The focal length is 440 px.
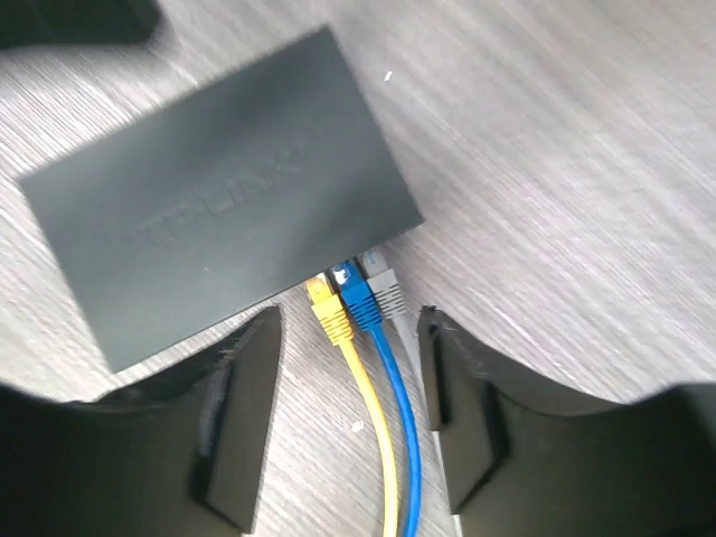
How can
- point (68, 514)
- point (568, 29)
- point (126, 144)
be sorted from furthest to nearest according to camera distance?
point (568, 29)
point (126, 144)
point (68, 514)

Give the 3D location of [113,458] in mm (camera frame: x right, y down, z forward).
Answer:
(-30, 23, 53)

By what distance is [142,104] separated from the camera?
8.61 inches

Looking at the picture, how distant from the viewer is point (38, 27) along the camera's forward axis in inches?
3.31

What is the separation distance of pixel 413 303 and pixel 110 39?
165 mm

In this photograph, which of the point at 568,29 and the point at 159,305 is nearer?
the point at 159,305

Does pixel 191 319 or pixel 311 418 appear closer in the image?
pixel 191 319

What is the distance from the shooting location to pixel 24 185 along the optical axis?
19.5cm

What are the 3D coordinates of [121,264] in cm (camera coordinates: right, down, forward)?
(-10.7, -0.1, 19.5)

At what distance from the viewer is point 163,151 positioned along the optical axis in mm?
194

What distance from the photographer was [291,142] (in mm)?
194

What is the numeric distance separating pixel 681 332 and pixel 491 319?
0.098 m

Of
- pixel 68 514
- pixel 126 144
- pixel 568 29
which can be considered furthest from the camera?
pixel 568 29

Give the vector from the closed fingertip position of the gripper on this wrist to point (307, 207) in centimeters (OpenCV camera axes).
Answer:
(-2.1, -4.5, 4.5)

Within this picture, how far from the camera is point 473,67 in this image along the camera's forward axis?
0.218 m

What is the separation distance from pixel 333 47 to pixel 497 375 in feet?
0.538

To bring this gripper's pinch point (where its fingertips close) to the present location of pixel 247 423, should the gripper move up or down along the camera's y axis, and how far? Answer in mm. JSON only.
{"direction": "down", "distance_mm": 20}

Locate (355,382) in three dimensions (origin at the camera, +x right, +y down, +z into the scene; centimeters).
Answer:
(-0.2, 5.8, 22.1)

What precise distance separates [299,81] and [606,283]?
17.9 cm

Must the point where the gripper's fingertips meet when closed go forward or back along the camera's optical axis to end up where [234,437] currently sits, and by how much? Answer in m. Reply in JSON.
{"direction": "back", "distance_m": 0.053}

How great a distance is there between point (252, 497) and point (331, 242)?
0.360 feet

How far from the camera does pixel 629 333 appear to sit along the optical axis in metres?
0.221

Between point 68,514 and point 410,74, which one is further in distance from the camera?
point 410,74

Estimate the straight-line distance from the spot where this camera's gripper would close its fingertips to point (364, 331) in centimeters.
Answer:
7.2

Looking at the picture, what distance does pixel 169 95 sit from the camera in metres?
0.219

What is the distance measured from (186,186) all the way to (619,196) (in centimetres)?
21.0

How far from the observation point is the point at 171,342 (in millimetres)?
196
